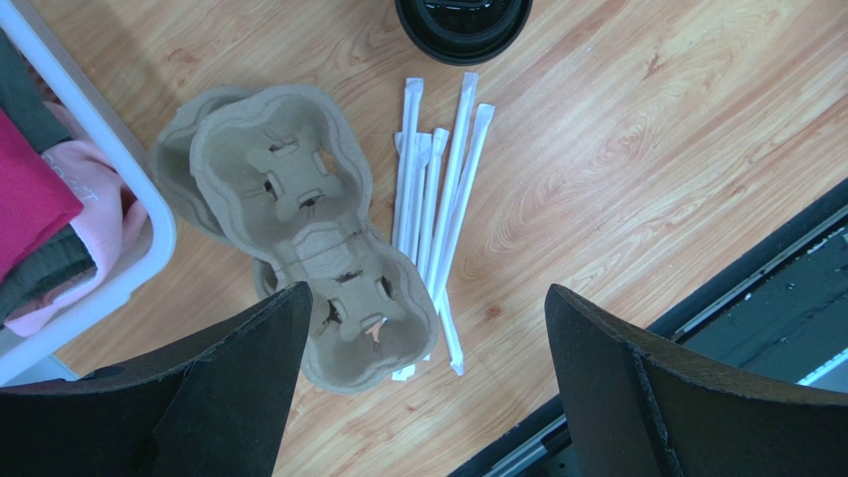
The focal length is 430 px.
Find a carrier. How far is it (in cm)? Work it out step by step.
Position in the image: (299, 218)
Edge pixels: (218, 88), (378, 382)
Apparent size = sqrt((378 - 218)^2 + (382 - 88)^2) = 335 px
Physical size: about 24.0 cm
Distance = focal length * physical size / apparent size = 430 * 24.0 / 335 = 30.8 cm
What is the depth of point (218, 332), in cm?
9.9
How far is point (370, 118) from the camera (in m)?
0.37
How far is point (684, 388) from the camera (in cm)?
6.9
